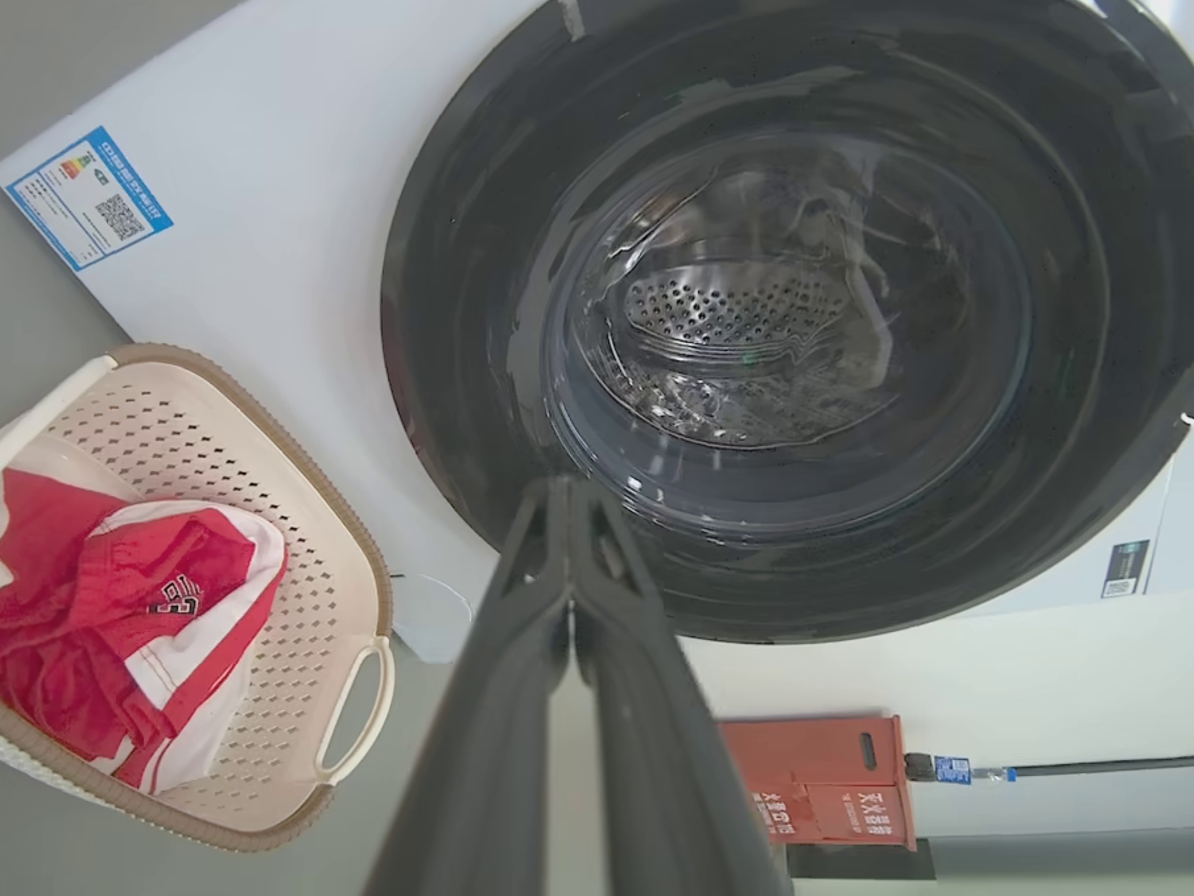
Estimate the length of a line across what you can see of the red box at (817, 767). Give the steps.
Physical size ≈ 29.1 cm
Endpoints: (816, 719), (820, 841)
Apparent size = √((820 − 816)² + (841 − 719)²) = 122 px
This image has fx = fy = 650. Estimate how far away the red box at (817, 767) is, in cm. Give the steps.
Depth = focal length × physical size / apparent size = 650 × 29.1 / 122 = 155.0 cm
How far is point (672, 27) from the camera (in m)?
0.283
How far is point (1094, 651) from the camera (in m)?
1.212
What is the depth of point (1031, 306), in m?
0.362
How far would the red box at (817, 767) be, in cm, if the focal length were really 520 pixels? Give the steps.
Depth = focal length × physical size / apparent size = 520 × 29.1 / 122 = 124.0 cm
